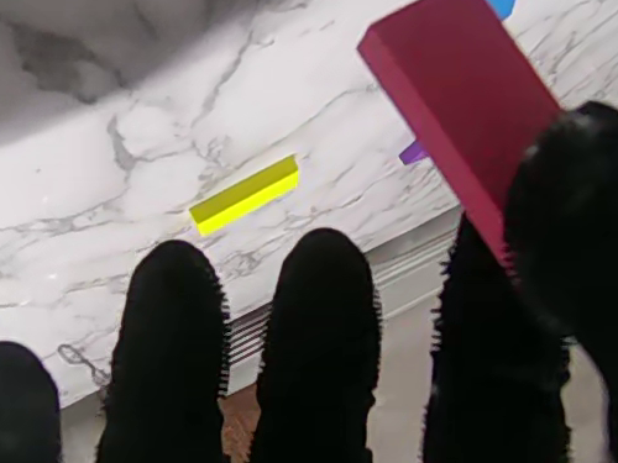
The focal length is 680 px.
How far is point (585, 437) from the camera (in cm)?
72.5
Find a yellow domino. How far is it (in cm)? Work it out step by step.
Pixel: (272, 182)
Endpoints: (195, 223), (298, 169)
Span in pixels = sqrt((298 - 195)^2 + (223 - 169)^2) = 116 px
Real span: about 4.4 cm
Depth = focal length * real span / span in pixels = 680 * 4.4 / 116 = 25.8 cm
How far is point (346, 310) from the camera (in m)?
0.104
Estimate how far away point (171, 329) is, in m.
0.099
